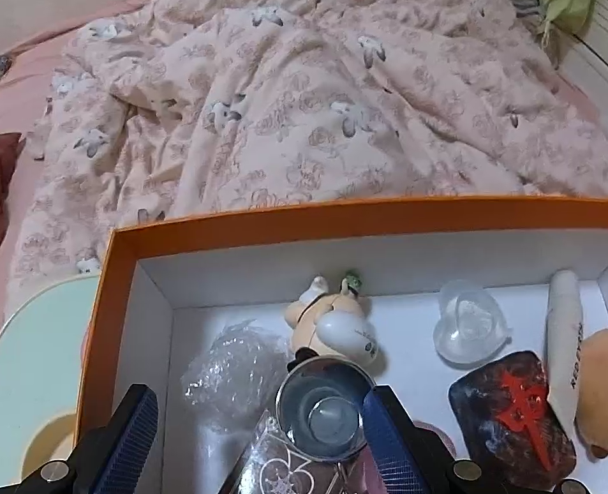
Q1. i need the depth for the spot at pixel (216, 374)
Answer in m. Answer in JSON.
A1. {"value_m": 0.142}

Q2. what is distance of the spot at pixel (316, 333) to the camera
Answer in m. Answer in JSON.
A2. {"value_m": 0.143}

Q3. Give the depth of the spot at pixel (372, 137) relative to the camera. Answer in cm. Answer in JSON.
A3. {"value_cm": 40.9}

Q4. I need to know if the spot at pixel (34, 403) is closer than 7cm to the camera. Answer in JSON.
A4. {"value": false}

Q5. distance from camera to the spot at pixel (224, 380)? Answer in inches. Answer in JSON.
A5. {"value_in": 5.5}

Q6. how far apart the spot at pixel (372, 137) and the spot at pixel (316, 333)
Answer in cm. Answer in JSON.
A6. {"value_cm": 31.3}

